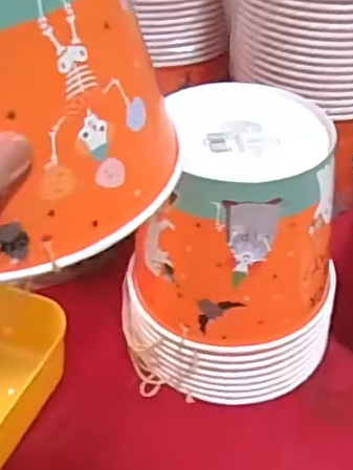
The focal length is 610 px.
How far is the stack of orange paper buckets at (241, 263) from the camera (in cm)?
46.3
